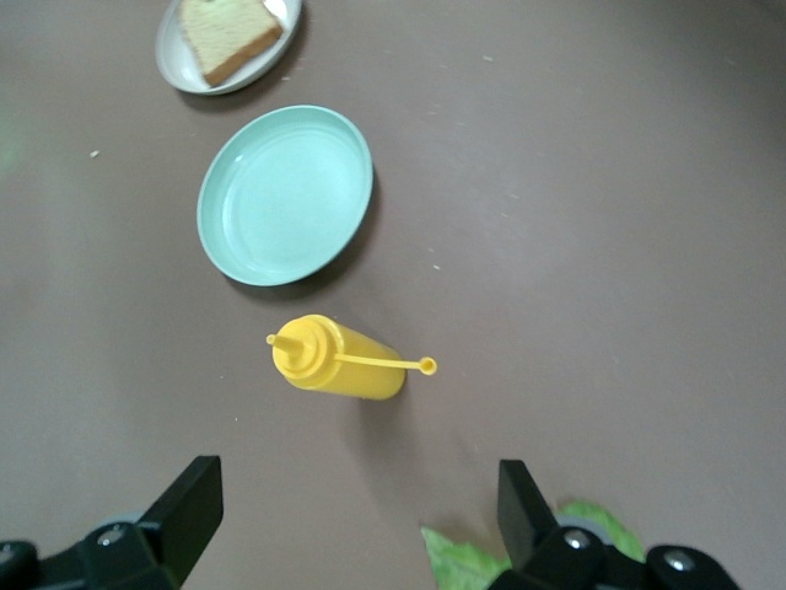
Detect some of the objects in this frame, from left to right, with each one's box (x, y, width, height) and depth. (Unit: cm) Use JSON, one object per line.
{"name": "white plate", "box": [156, 0, 146, 95], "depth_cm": 59.3}
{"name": "bread slice", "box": [178, 0, 104, 86], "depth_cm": 57.2}
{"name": "turquoise plate", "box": [198, 106, 175, 180], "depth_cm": 50.2}
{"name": "yellow squeeze bottle", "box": [267, 315, 170, 84], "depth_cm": 28.3}
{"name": "green lettuce leaf", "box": [421, 527, 90, 63], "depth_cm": 36.0}

